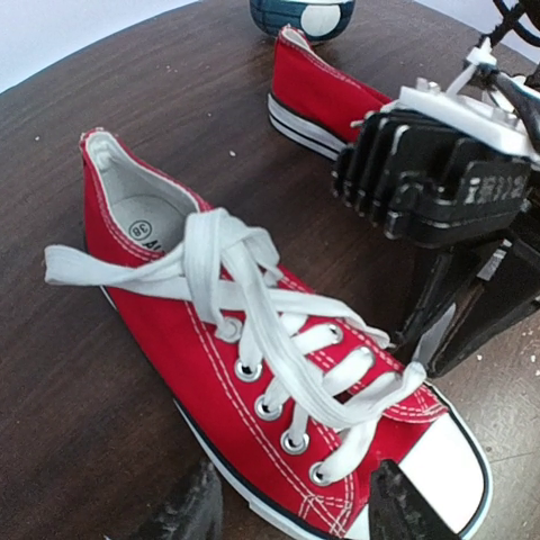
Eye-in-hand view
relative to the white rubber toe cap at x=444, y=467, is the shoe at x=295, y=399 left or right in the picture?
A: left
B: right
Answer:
A
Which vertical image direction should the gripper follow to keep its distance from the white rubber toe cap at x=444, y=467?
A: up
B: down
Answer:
A
